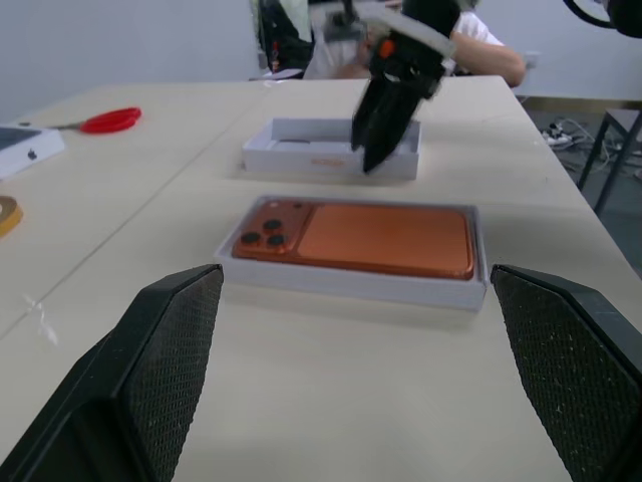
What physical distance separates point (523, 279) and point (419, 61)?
251mm

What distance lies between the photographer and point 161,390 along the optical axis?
0.066 meters

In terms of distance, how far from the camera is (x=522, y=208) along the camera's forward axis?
12.76 inches

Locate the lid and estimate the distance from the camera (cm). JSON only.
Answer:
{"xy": [301, 159], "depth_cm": 39.6}

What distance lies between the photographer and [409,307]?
0.239 meters

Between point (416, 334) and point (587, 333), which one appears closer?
point (587, 333)

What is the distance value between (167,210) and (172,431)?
31.7 centimetres

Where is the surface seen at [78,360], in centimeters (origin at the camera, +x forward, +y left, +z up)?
(6.1, 3.8, -1.9)

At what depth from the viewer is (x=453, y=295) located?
0.232 metres

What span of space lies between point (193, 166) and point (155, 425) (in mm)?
406

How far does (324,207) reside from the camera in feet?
0.987

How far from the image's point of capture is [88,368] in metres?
0.059

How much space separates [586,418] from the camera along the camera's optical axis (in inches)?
2.61

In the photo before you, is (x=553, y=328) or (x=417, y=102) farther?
(x=417, y=102)

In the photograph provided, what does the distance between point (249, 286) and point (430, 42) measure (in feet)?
0.714

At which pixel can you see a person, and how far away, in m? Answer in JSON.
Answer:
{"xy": [482, 50], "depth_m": 0.976}

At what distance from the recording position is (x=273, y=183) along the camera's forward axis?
38.8cm

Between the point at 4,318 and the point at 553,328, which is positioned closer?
the point at 553,328

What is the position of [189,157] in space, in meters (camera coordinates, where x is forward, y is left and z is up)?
(0.459, 0.154, 0.098)
